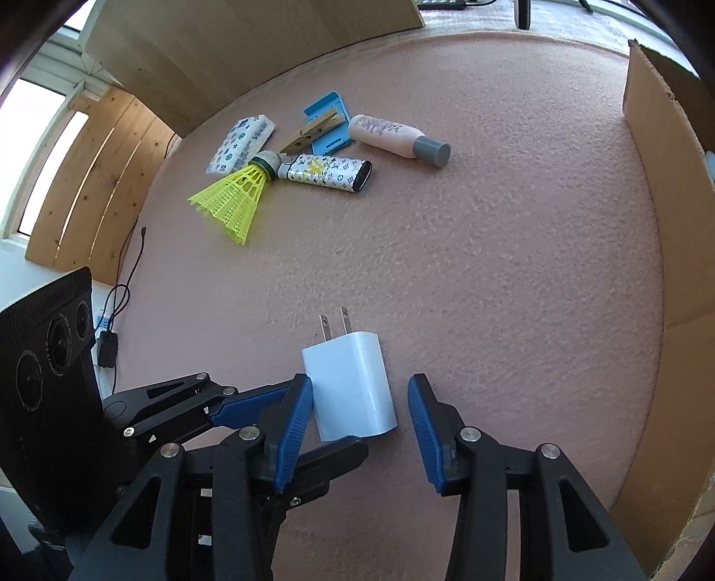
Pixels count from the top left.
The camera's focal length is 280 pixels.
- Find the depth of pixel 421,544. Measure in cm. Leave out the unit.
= 10.3
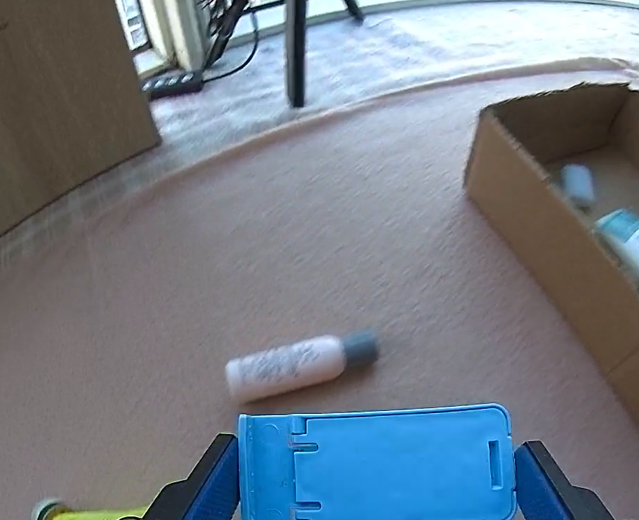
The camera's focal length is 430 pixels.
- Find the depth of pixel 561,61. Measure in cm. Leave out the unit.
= 37.7
